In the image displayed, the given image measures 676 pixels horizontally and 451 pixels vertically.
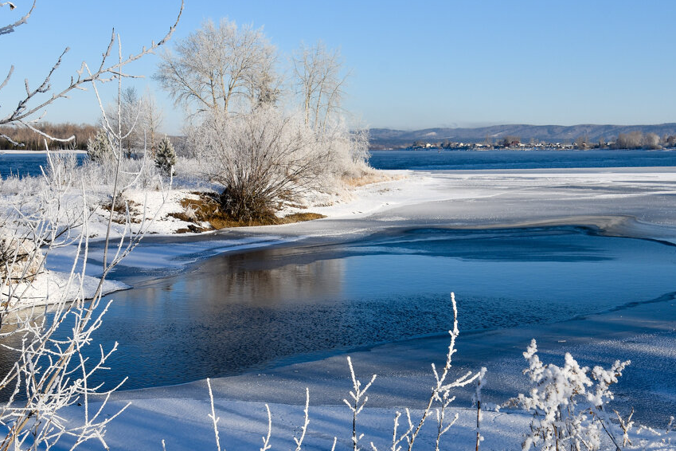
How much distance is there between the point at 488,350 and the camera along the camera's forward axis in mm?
7632

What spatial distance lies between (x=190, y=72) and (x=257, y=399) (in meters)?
42.2

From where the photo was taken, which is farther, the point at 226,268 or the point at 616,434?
the point at 226,268

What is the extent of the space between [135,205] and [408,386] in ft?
50.3

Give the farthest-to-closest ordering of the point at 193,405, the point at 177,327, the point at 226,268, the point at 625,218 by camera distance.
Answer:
the point at 625,218, the point at 226,268, the point at 177,327, the point at 193,405

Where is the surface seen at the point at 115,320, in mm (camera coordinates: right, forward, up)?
(-3028, 9524, -1299)

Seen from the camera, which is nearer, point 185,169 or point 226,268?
point 226,268

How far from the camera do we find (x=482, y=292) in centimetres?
1080

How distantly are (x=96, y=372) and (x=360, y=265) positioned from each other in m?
7.08

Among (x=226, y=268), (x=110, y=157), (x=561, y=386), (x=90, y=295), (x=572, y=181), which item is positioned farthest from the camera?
(x=572, y=181)

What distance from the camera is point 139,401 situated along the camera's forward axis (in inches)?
238

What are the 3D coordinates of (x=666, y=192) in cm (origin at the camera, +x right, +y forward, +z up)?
(1540, 3126, 155)

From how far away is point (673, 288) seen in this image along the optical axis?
10.7 meters

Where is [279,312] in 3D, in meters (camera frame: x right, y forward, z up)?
(-0.84, 9.86, -1.25)

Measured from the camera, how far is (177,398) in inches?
243

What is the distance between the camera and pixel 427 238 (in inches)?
685

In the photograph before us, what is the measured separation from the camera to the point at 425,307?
994 centimetres

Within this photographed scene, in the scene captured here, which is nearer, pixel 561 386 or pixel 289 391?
pixel 561 386

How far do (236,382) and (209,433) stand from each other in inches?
60.4

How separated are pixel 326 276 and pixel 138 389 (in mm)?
6207

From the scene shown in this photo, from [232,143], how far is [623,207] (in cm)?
1402

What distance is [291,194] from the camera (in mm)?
24521

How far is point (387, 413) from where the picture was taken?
5.65 meters
